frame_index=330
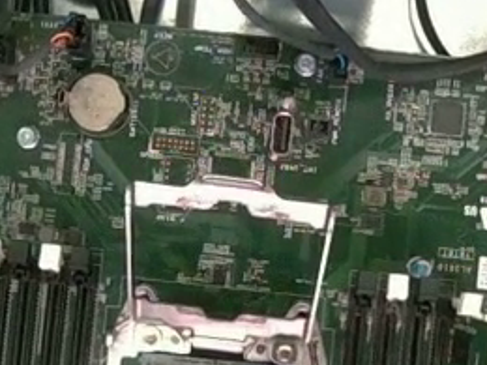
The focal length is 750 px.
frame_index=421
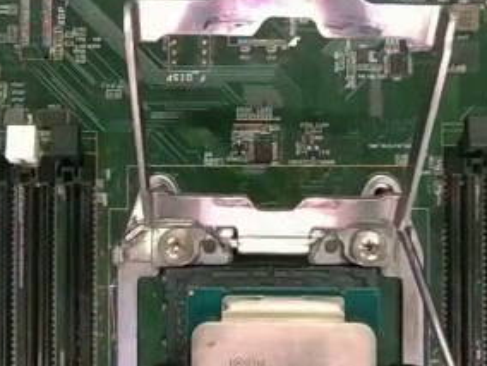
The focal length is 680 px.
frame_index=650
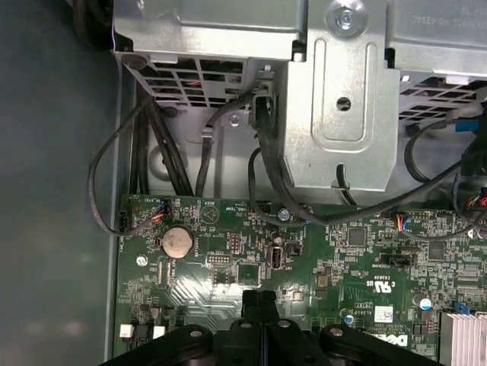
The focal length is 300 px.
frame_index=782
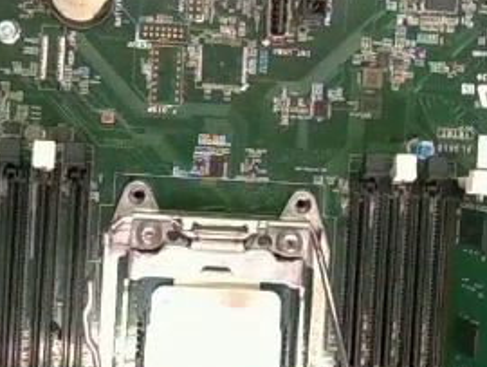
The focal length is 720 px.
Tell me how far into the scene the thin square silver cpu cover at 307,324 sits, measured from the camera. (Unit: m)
0.245 m
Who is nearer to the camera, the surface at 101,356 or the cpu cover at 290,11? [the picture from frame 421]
the cpu cover at 290,11
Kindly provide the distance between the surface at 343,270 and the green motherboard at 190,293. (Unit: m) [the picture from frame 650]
0.106 m
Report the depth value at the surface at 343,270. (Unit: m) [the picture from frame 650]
0.208 m
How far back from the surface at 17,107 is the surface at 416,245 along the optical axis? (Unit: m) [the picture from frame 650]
0.104 m
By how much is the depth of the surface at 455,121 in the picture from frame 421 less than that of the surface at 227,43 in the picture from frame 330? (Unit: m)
0.094 m
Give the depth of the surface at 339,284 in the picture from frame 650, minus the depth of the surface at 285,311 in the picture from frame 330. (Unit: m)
-0.050 m
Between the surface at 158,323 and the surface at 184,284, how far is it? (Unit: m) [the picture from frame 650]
0.031 m
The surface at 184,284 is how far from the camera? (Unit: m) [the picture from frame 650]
0.204 m
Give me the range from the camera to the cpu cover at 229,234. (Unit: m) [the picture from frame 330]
0.260 m
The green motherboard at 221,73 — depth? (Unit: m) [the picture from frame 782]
0.241 m
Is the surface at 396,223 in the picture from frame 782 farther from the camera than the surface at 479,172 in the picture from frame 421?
yes
